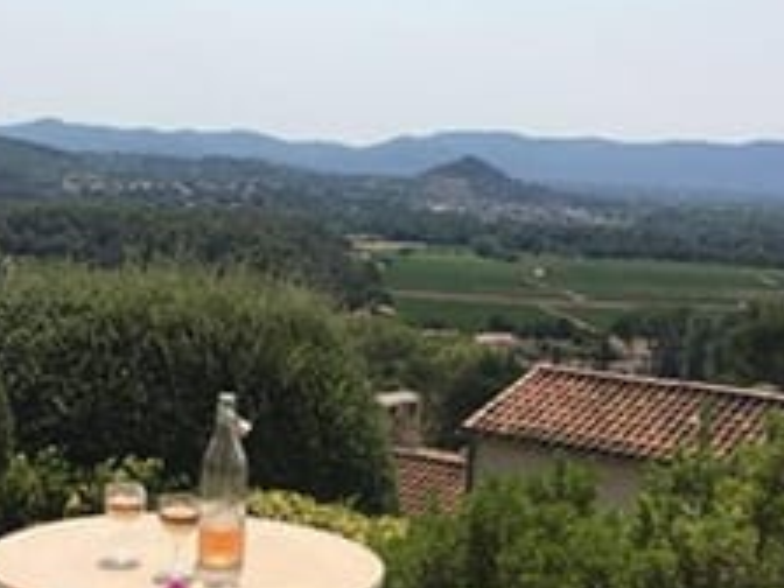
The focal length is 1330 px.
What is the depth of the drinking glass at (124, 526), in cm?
280.9
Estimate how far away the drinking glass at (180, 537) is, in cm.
265.2
